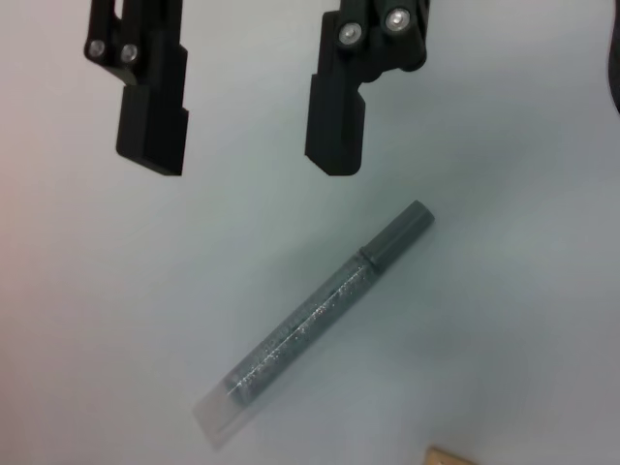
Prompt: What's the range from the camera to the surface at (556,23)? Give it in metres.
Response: 0.256

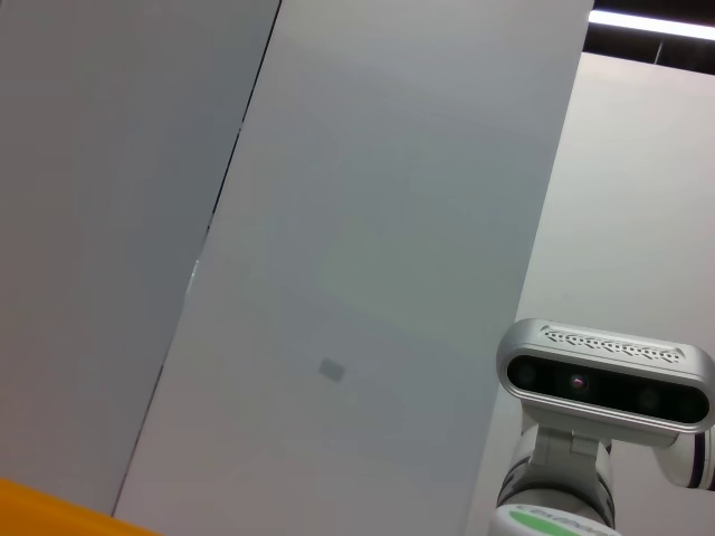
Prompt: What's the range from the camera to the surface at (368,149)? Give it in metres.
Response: 0.874

